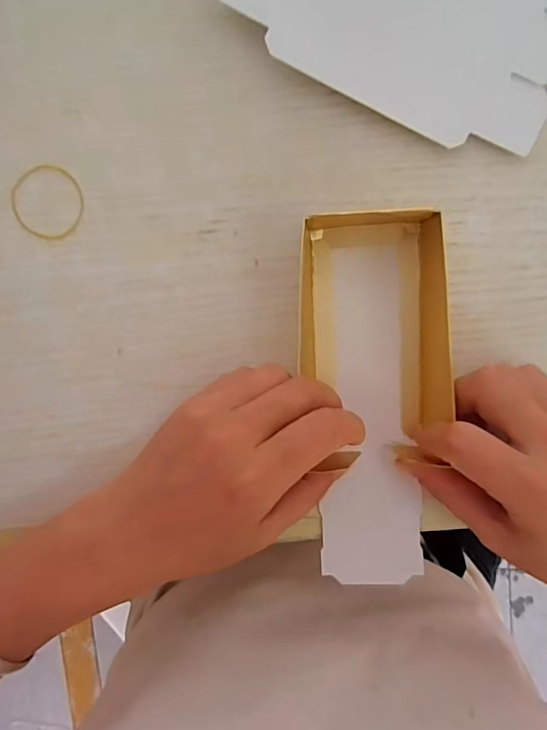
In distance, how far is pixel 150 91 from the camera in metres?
0.23

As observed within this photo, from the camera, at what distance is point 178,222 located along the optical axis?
0.780 ft

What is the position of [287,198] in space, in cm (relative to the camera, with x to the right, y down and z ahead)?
(0.7, -8.1, 23.5)

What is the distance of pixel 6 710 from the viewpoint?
103.6cm

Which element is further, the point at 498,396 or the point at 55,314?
the point at 55,314

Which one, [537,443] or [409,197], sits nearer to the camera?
[537,443]

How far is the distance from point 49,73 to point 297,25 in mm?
122

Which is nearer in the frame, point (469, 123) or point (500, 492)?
point (500, 492)

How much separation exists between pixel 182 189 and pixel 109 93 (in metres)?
0.06

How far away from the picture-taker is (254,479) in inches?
7.23

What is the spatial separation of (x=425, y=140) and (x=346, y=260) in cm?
6.5

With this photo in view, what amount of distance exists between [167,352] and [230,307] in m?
0.04

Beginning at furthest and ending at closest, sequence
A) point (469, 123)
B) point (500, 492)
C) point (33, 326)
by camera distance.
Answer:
point (33, 326) > point (469, 123) > point (500, 492)

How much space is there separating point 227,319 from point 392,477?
11.6 centimetres

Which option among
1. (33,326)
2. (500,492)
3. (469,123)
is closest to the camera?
(500,492)

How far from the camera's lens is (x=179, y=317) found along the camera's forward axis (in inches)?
9.54

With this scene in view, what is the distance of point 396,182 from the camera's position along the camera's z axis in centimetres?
23.1

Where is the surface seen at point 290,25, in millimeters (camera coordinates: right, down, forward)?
(8, -151, 214)

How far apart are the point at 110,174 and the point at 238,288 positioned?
0.08 m

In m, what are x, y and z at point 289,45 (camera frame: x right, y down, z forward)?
(0.007, -0.143, 0.215)

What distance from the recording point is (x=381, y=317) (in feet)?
0.80

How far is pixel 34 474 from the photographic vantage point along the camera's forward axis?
248mm

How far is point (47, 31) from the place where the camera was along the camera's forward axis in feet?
0.76
